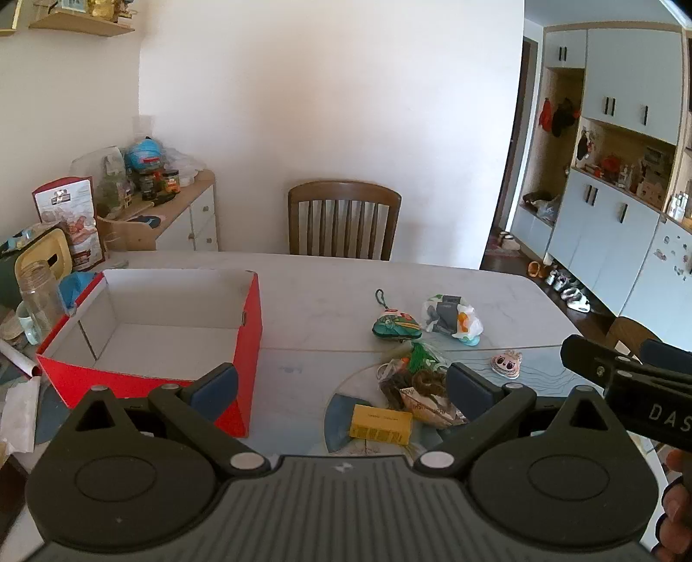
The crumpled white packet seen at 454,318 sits 19.5 inches from the camera.
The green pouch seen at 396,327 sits 19.2 inches from the camera.
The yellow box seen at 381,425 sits 13.3 inches from the camera.
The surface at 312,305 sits 22.5 inches from the camera.
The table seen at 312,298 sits 23.2 inches from the camera.
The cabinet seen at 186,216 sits 36.7 inches from the camera.
